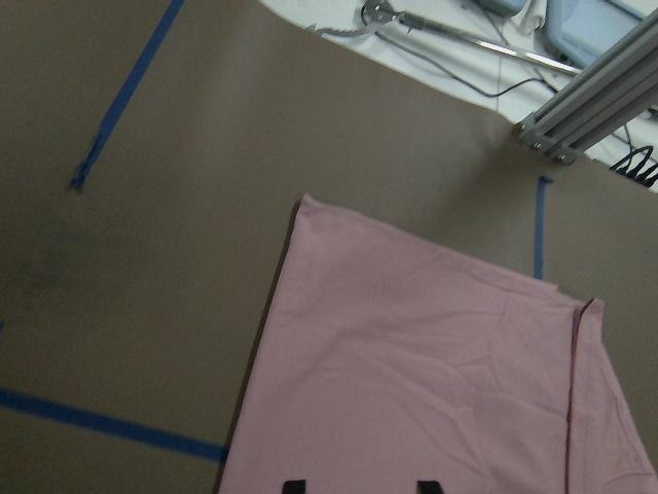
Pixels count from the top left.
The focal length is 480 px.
Less than 0.2 metres between the lens and point x=335, y=125?
A) Yes
B) No
B)
From where the camera stands, is point x=75, y=355 or point x=459, y=276 closer?
A) point x=459, y=276
B) point x=75, y=355
B)
Please compare point x=499, y=72 and point x=291, y=202 and say which is nearer to the camera.
A) point x=291, y=202
B) point x=499, y=72
A)
Nearer to camera: point x=357, y=329, or point x=387, y=28?
A) point x=387, y=28
B) point x=357, y=329
B)
Measure the straight-line distance from point x=387, y=28 to point x=459, y=276.
A) 0.418 metres
B) 0.273 metres
A)
Distance, point x=291, y=202 to point x=499, y=72?
A) 0.492 metres
B) 1.004 metres
A)
